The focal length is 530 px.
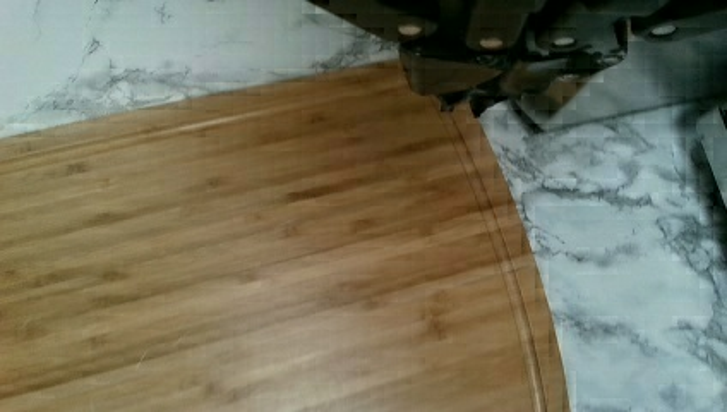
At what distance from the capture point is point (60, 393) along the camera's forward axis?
1.013 ft

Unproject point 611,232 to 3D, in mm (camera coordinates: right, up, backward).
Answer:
(177, -24, -391)

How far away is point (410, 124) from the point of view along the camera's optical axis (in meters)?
0.377

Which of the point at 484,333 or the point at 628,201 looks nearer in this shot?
the point at 484,333

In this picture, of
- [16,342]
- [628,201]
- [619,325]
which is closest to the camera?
[16,342]

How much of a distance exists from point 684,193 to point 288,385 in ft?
1.063

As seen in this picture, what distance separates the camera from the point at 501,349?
342mm

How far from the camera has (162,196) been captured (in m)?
0.344

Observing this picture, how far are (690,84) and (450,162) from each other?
0.573ft

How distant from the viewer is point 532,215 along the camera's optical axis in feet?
1.274

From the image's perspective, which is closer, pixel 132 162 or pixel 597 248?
pixel 132 162

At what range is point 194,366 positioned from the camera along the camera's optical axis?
320 millimetres

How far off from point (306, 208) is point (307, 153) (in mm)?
39

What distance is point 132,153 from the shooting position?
1.146 feet

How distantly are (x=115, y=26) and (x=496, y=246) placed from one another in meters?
0.318

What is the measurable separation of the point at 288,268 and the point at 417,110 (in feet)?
0.473

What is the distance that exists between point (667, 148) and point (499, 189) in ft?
0.496

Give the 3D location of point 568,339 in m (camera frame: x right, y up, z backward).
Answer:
(0.136, -0.096, -0.367)

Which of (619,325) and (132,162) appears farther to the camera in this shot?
(619,325)

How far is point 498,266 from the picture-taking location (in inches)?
14.02

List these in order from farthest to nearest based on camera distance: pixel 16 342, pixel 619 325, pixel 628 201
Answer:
1. pixel 628 201
2. pixel 619 325
3. pixel 16 342

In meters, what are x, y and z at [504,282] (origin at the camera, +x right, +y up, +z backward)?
(0.089, -0.055, -0.354)

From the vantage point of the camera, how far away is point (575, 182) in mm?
399
